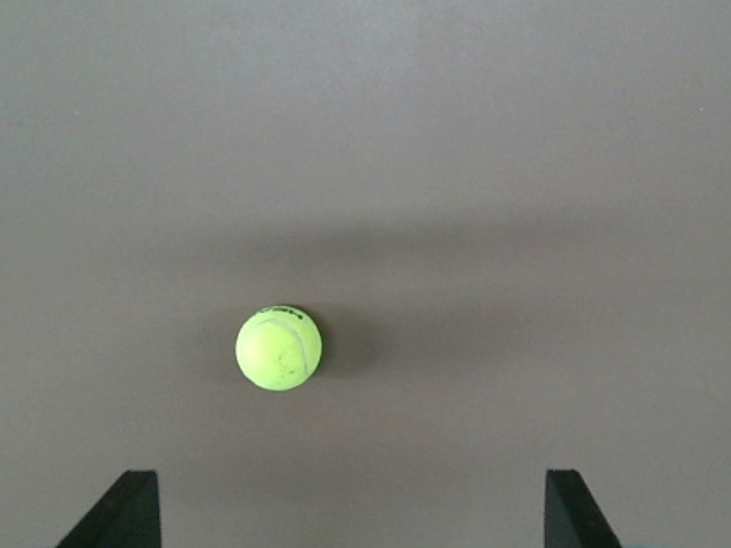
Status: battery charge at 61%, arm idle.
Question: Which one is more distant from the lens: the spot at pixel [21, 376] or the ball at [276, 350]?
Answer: The spot at pixel [21, 376]

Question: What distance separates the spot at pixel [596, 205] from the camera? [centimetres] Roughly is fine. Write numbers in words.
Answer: Fifty-two centimetres

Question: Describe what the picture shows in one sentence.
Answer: A yellow-green tennis ball rests on a plain grey surface, with two dark gripper fingers visible at the bottom edge.

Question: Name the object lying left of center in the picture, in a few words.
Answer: A tennis ball

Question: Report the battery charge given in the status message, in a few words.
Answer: 61%

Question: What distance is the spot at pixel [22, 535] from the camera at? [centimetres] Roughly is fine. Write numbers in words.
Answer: Sixty-one centimetres

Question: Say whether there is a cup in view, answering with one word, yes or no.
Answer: No

